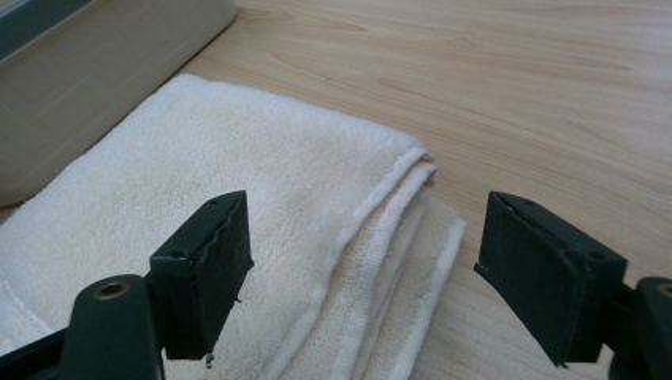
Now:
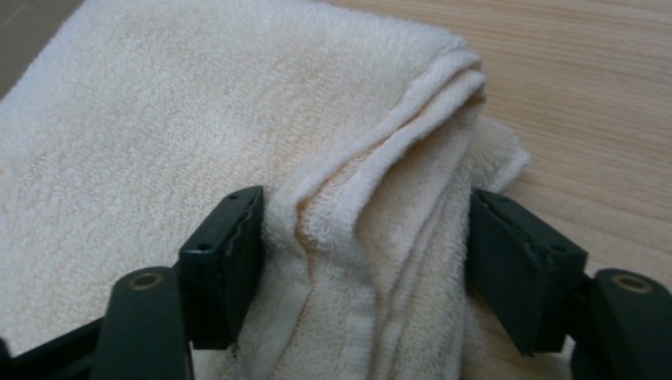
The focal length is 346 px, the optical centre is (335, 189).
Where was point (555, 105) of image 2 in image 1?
[481, 194]
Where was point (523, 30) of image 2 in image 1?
[464, 138]
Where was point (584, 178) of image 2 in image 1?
hidden
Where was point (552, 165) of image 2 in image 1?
[476, 236]
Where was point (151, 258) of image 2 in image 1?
hidden
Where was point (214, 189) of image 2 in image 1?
hidden
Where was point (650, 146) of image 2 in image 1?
hidden
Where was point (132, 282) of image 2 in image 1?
on the gripper
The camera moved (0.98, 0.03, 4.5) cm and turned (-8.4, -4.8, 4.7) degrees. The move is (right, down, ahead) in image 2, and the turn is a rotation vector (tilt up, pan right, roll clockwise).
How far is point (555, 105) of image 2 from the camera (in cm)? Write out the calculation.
Same point in image 1: (481, 194)
Lens distortion: small
Corrected for the turn = (481, 194) rotated by (8.4, 4.8, -4.7) degrees = (516, 128)
Disparity in x = 516 - 555 = -39 px
Pixels from centre = 516 - 335 = 181 px
Depth = (focal length · move right - pixels from centre · move ahead) / disparity = (346 · 0.98 - 181 · 4.5) / (-39) = (339.08 - 814.5) / (-39) = -475.42 / (-39) = 12.2 cm
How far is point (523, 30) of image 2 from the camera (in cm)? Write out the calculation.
Same point in image 1: (464, 138)
Lens distortion: small
Corrected for the turn = (464, 138) rotated by (8.4, 4.8, -4.7) degrees = (496, 69)
Disparity in y = 69 - 30 = 39 px
Pixels from centre = 69 - 189 = -120 px
Depth = (focal length · move down - pixels from centre · move ahead) / disparity = (346 · 0.03 - (-120) · 4.5) / 39 = (10.38 - (-540)) / 39 = 550.38 / 39 = 14.1 cm
